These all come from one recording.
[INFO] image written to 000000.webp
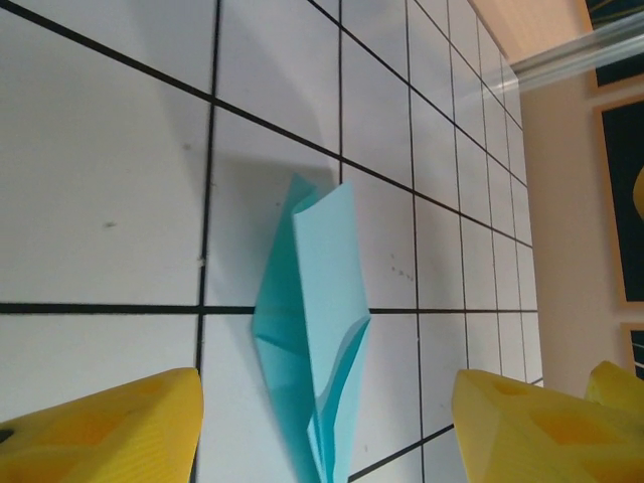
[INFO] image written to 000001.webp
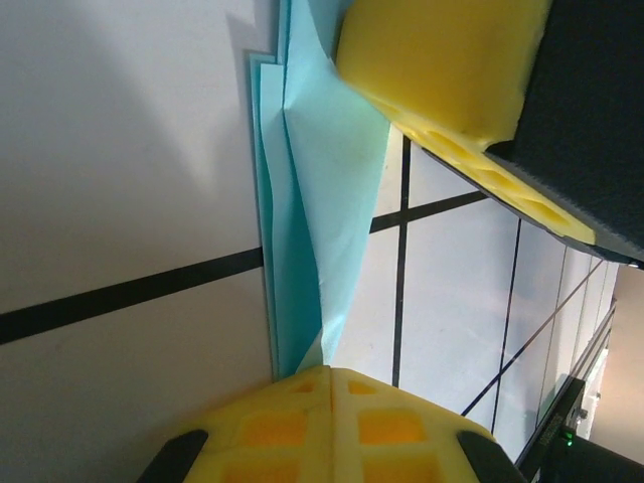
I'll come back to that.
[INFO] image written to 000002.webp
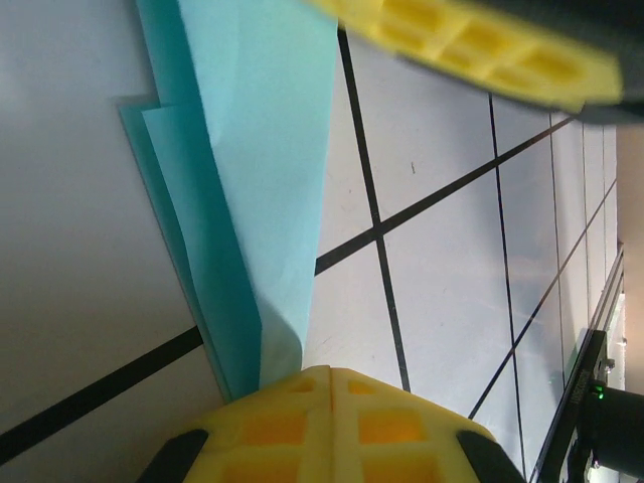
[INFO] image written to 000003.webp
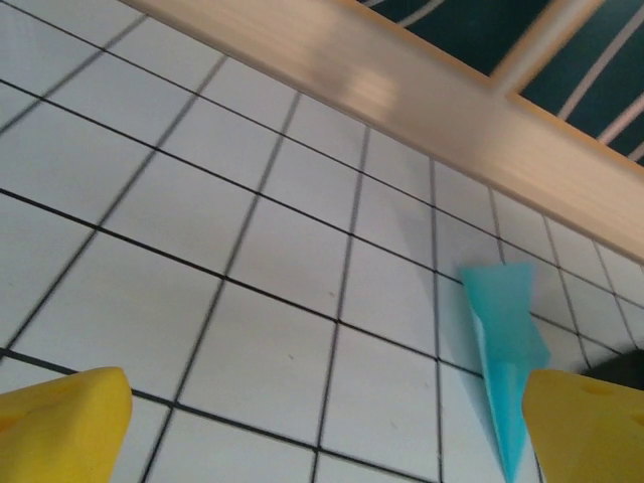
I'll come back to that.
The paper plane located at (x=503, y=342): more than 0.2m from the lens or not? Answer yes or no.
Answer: Yes
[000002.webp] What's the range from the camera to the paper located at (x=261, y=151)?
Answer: About 0.080m
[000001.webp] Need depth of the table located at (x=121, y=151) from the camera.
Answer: About 0.056m
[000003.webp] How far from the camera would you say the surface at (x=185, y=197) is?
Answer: About 0.341m
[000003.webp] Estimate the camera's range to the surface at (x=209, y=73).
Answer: About 0.453m
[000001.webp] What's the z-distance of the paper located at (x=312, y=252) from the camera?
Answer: About 0.087m
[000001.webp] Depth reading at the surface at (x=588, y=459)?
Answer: About 0.303m
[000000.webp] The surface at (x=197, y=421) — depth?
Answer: About 0.091m
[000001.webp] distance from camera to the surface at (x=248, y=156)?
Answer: About 0.071m
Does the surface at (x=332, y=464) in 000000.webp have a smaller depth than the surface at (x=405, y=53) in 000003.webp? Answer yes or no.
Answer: Yes
